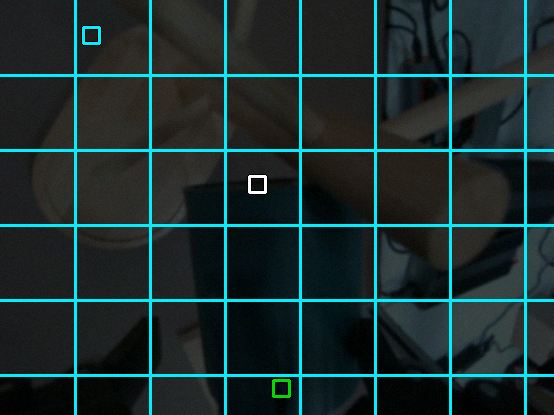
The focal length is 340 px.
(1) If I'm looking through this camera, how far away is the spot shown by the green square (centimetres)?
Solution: 12.0 centimetres
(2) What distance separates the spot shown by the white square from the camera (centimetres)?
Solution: 11.5 centimetres
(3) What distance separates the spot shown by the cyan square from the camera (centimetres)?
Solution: 25.9 centimetres
